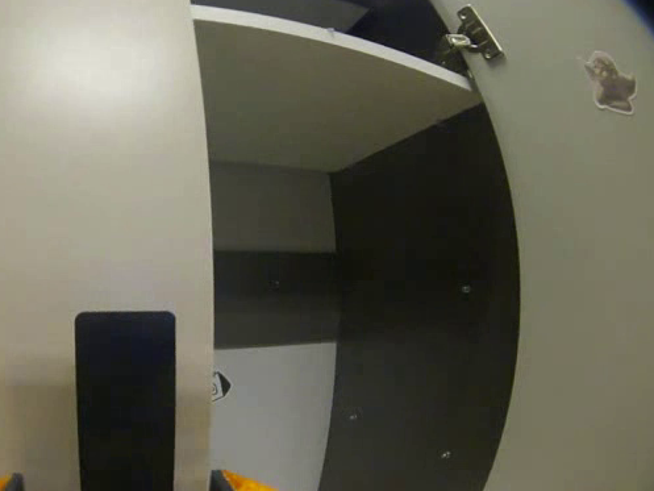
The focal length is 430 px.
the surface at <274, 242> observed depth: 0.467m
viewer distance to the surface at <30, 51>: 0.133m
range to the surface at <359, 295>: 0.462m
